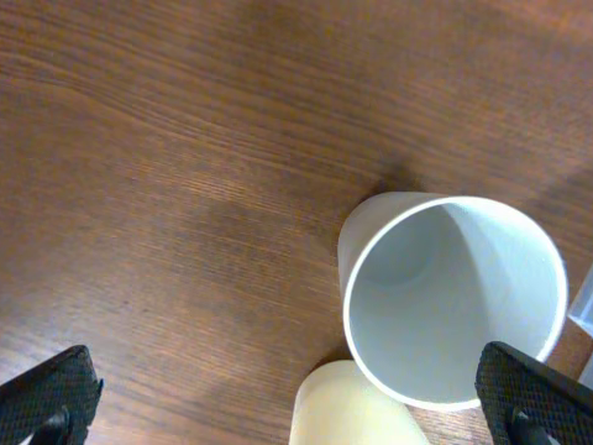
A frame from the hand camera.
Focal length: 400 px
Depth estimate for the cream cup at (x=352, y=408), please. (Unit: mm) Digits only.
180

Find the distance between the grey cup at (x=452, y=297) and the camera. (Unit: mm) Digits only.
194

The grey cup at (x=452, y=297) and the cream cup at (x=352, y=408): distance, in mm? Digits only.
71

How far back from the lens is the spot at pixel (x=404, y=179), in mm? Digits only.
211

